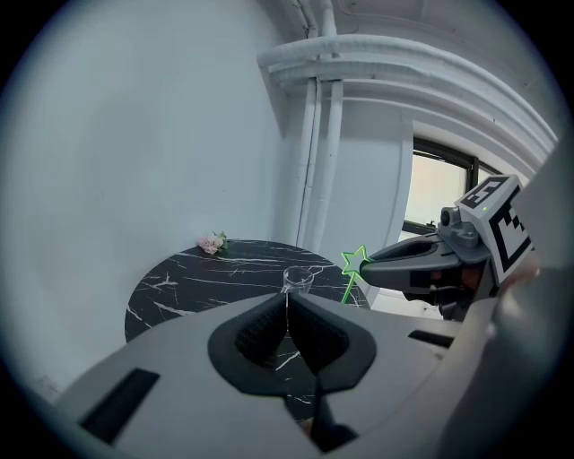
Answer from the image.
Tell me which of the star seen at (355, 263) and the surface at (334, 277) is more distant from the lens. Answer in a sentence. Between the star seen at (355, 263) and the surface at (334, 277), the more distant from the lens is the star seen at (355, 263).
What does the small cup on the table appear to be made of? It appears to be made of clear glass or transparent plastic.
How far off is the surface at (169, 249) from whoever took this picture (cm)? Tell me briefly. The scene depth at the surface at (169, 249) is 52.5 cm.
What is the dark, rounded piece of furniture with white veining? A table
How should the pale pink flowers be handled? They should be grasped gently by the stem so that the petals are not crushed.
